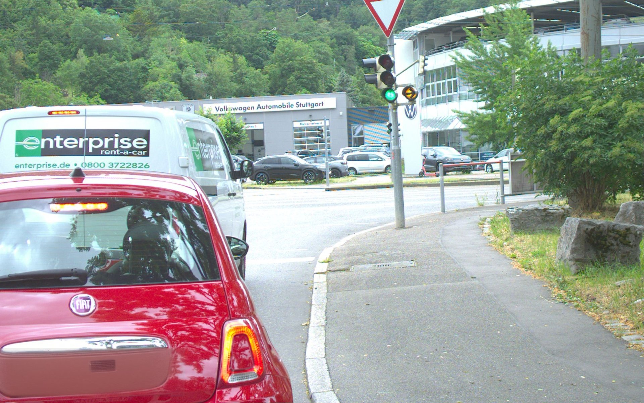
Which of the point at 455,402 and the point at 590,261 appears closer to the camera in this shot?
the point at 455,402

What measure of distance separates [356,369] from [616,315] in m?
2.66

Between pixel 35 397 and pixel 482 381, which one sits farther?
pixel 482 381

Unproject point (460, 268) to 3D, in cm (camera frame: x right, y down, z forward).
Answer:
(161, 81, 1314)

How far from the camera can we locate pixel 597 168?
17.7m

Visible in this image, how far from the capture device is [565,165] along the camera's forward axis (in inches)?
713

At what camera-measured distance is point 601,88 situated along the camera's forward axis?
1853 cm

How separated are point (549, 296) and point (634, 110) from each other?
7.90 metres

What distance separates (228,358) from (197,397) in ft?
0.68

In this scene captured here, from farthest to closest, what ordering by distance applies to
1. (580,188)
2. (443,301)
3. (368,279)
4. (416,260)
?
1. (580,188)
2. (416,260)
3. (368,279)
4. (443,301)

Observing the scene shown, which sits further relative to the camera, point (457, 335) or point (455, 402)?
point (457, 335)

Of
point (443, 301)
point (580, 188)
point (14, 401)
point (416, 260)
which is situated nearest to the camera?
point (14, 401)

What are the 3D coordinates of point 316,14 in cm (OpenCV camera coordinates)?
(-10, -568, 3601)

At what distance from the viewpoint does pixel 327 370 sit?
798cm

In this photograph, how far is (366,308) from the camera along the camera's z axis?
10640 millimetres

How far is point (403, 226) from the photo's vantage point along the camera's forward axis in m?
21.0

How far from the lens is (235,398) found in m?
4.18

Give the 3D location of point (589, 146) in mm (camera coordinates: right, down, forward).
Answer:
(4121, -775, 17557)

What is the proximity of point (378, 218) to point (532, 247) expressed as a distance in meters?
9.08

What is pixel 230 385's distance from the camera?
426cm

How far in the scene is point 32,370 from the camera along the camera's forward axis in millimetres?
4023

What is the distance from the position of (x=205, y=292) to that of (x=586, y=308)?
19.9 ft

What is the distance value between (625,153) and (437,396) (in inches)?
445
